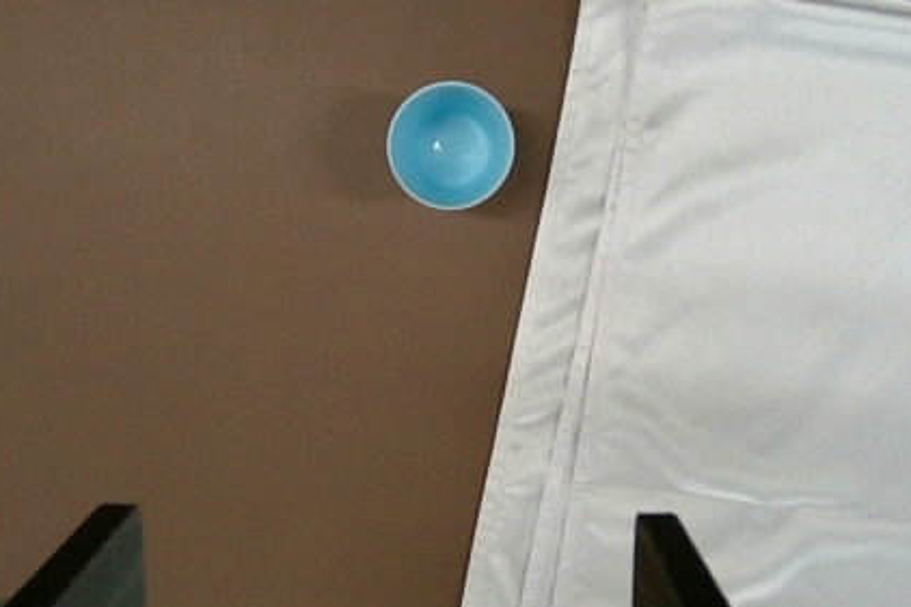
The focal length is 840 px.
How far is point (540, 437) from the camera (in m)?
0.596
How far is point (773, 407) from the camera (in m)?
0.591
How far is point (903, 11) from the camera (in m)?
0.569
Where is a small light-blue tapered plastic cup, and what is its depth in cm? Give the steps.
Pixel: (452, 143)
Edge pixels: (406, 100), (496, 191)
Size in the image = sqrt((496 - 406)^2 + (191 - 100)^2) = 128 px
Physical size ≈ 8.3 cm
Distance = focal length * physical size / size in the image = 840 * 8.3 / 128 = 54.5 cm
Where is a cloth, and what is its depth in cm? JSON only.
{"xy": [821, 322], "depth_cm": 58.7}
